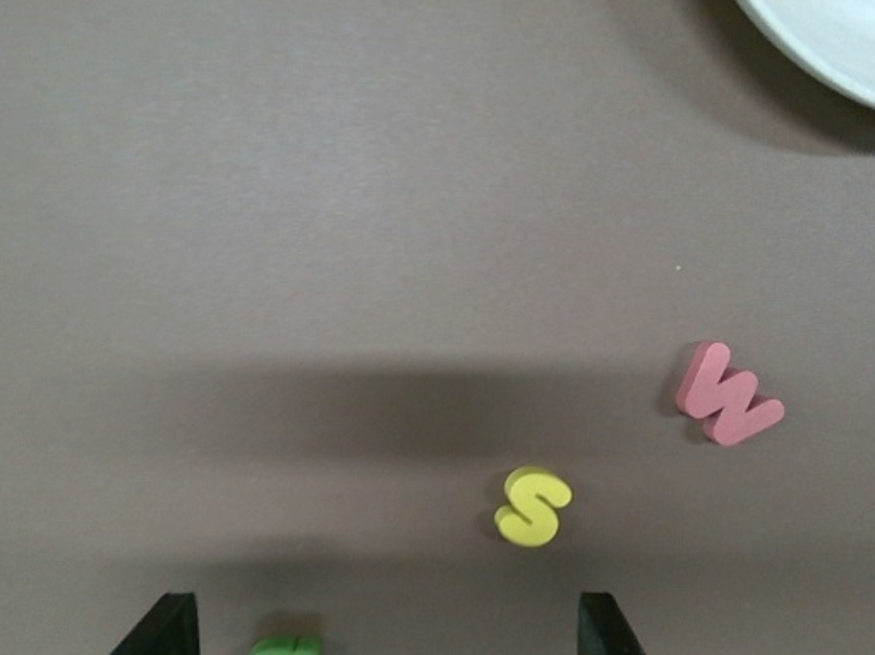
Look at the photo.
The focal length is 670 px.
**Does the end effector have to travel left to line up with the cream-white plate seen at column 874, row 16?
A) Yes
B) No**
B

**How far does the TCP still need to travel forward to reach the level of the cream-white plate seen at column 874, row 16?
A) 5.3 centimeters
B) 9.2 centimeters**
A

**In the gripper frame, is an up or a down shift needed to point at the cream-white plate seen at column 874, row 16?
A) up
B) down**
A

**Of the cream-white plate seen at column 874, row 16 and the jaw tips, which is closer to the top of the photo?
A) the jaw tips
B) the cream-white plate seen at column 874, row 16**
B

